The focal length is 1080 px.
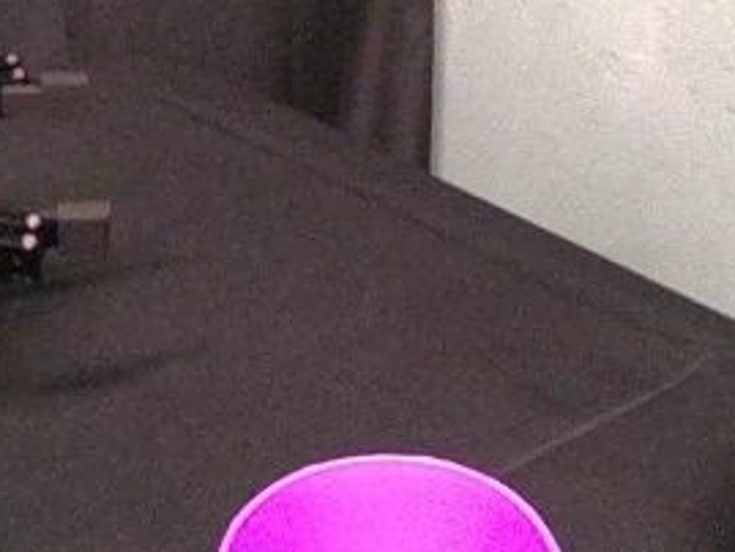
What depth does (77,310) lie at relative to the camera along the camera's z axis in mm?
499

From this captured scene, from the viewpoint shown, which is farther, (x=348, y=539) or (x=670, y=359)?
(x=670, y=359)

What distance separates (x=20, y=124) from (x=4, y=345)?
29.6 cm

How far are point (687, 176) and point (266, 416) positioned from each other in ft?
1.72

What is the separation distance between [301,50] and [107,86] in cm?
22.2

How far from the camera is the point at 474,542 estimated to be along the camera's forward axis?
16.7 centimetres

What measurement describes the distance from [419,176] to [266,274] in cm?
15.2

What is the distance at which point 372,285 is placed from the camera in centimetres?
52.7

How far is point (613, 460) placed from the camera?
40.2 cm

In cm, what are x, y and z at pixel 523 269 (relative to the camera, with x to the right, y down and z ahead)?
(7.7, -0.3, 54.2)

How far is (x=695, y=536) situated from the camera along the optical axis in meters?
0.37

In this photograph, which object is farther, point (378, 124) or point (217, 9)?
point (378, 124)

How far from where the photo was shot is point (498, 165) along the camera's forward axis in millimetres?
1029

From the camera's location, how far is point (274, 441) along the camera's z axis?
412 mm

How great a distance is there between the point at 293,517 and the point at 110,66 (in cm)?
73.6

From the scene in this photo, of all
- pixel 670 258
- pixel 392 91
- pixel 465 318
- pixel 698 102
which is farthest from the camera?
pixel 392 91

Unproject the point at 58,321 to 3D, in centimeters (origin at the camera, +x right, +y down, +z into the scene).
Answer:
(-14.2, 2.1, 48.9)

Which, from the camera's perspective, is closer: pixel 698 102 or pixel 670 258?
pixel 698 102

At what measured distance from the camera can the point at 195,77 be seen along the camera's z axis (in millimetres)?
819

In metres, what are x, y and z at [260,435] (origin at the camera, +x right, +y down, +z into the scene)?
(-0.041, 0.062, 0.414)

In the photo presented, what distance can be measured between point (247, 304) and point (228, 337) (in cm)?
3.2

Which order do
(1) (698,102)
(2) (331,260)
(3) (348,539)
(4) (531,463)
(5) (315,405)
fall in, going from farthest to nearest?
1. (1) (698,102)
2. (2) (331,260)
3. (5) (315,405)
4. (4) (531,463)
5. (3) (348,539)

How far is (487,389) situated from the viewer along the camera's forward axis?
1.461 ft
